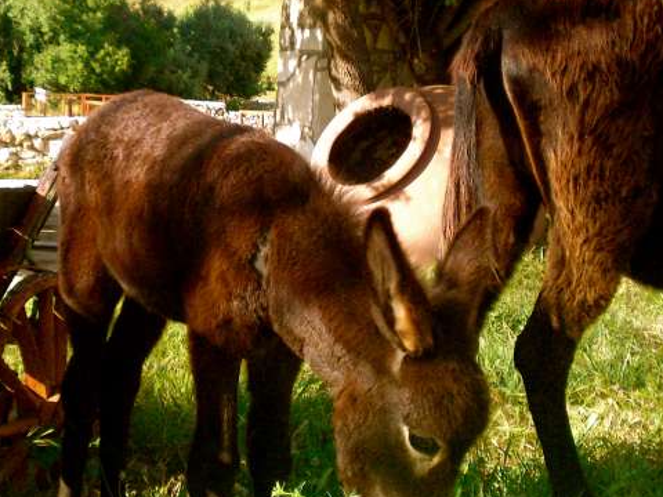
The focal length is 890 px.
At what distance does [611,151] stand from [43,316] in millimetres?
2546

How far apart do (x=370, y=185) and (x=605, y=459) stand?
278 cm

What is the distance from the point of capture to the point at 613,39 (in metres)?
3.26

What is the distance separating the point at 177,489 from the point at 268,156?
5.37ft

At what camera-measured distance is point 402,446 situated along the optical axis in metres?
2.56

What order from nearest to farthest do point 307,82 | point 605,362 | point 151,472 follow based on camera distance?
point 151,472 < point 605,362 < point 307,82

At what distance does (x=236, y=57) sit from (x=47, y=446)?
29197 mm

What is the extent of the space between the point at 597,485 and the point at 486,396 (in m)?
1.40

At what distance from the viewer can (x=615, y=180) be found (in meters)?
3.26

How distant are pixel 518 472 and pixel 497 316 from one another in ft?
6.62

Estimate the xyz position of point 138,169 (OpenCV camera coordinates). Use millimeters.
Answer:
(-699, -288, 3181)

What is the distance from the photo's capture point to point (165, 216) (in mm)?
2967

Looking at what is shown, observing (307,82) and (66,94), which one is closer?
(307,82)

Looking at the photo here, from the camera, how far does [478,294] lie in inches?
106

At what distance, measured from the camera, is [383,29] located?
8568 mm

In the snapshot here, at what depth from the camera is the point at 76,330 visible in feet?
11.5

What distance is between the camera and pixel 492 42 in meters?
3.50

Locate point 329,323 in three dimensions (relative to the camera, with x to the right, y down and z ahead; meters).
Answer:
(-0.01, 0.22, 2.60)

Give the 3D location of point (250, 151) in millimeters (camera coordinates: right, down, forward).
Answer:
(-274, -329, 2986)

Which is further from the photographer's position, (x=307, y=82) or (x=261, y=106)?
(x=261, y=106)

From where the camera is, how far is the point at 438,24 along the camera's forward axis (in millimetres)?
8985

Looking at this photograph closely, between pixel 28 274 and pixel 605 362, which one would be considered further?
pixel 605 362

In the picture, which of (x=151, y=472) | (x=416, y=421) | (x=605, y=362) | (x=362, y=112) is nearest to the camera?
(x=416, y=421)
